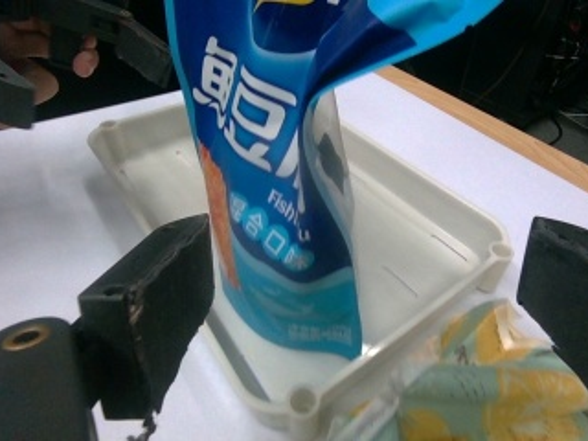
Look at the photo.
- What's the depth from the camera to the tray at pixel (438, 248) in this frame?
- About 0.30m from the camera.
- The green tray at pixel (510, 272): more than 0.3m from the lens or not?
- I can't see the green tray here.
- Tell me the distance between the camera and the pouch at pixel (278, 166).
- Approximately 0.17m.
